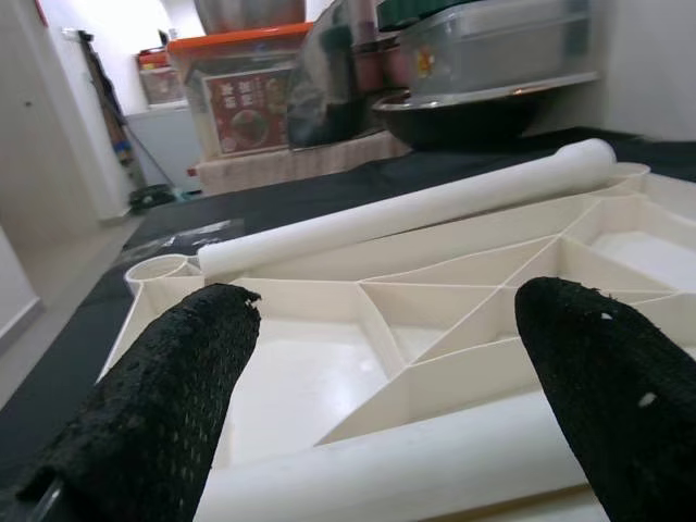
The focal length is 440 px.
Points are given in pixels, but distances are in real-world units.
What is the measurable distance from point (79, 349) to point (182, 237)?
23.8 cm

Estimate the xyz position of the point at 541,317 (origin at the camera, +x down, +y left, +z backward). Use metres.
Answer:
(0.011, -0.039, -0.091)

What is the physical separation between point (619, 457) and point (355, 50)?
1.04 metres

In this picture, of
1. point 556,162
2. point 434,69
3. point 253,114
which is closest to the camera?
point 556,162

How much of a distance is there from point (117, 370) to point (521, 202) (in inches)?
15.47

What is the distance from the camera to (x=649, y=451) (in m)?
0.06

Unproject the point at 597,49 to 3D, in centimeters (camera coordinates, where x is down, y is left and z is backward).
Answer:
(-33.9, -39.1, -70.8)

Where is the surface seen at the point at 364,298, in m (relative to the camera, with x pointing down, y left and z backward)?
(0.024, -0.008, -0.293)

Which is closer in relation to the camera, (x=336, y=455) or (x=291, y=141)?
(x=336, y=455)

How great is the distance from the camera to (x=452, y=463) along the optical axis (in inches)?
5.45

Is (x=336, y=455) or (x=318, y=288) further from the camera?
(x=318, y=288)

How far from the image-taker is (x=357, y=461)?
14.0cm

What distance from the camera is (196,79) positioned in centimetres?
90.3

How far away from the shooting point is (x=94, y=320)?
372mm

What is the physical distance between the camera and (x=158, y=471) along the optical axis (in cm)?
6.0

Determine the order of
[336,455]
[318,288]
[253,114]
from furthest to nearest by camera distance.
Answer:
[253,114], [318,288], [336,455]

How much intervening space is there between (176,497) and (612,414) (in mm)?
67

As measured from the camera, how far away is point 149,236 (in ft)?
1.89

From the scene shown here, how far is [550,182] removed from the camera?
39.6cm

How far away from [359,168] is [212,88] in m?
0.40

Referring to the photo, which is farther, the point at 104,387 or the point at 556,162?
the point at 556,162

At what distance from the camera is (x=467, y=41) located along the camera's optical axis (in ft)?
2.23

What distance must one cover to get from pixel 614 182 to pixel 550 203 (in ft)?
0.25
